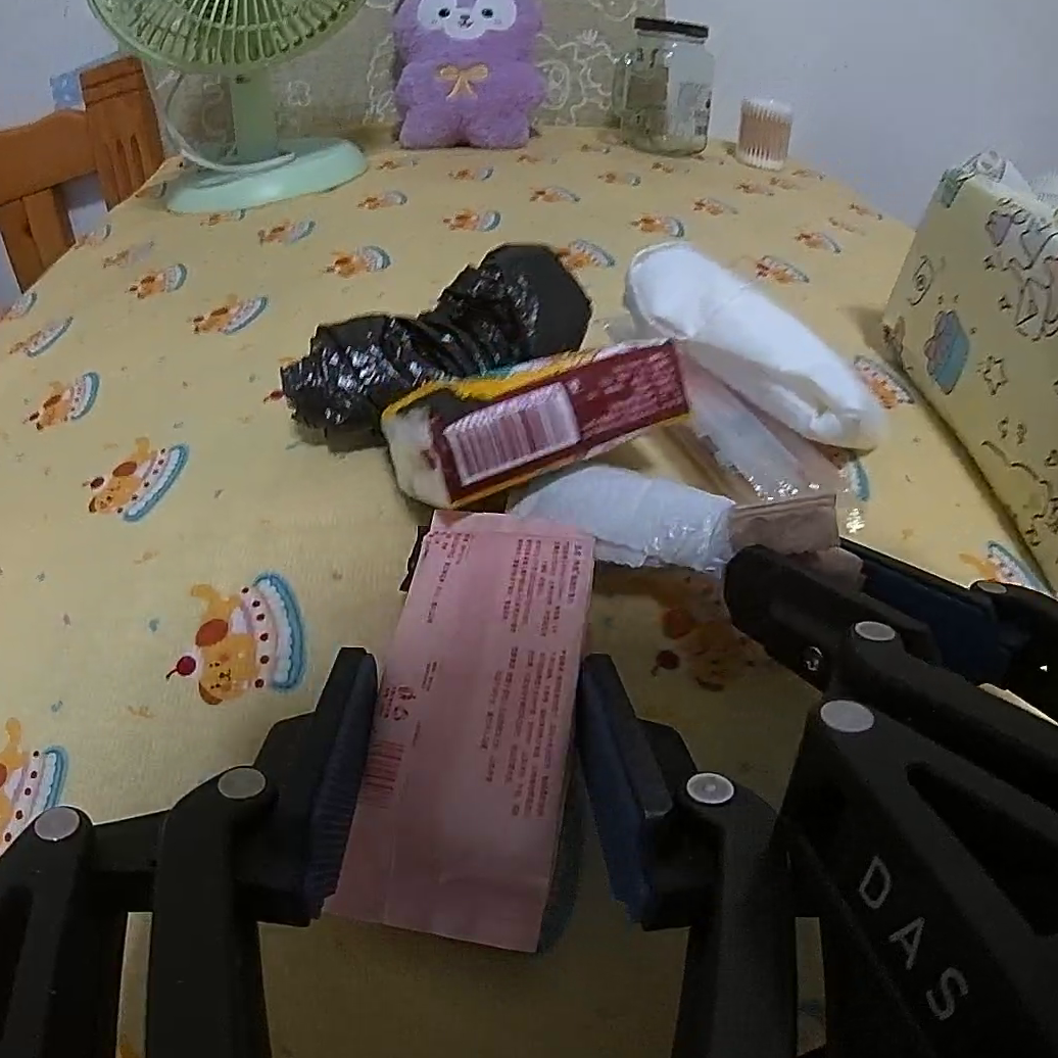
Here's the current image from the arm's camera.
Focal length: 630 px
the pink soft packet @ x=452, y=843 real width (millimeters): 36
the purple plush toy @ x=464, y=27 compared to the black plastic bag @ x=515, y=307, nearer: black plastic bag
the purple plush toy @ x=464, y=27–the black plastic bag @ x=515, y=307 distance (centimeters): 44.3
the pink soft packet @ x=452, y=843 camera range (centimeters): 9.7
